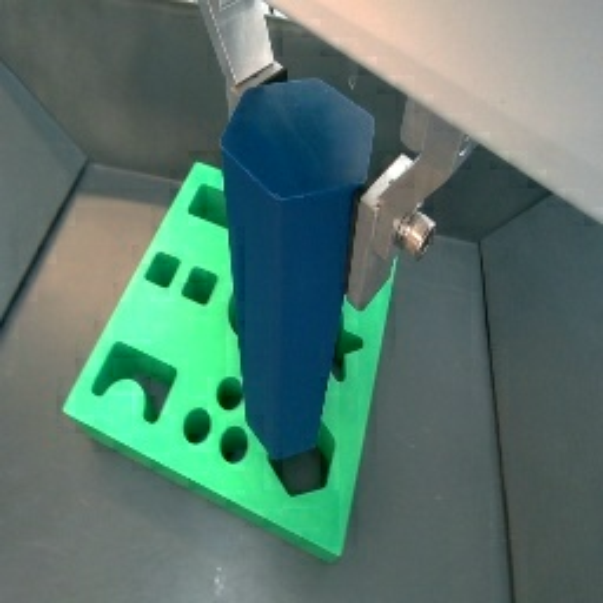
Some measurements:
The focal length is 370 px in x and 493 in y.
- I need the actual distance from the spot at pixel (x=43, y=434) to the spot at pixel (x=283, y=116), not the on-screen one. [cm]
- 33.1 centimetres
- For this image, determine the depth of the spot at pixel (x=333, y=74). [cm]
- 37.2 centimetres
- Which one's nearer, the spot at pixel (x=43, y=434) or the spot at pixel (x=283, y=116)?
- The spot at pixel (x=283, y=116)
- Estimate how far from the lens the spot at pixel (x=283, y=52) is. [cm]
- 36.9 centimetres
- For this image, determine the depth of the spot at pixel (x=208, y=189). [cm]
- 39.7 centimetres
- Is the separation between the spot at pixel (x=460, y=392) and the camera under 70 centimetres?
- Yes
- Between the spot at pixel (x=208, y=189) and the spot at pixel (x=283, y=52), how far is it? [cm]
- 13.1 centimetres
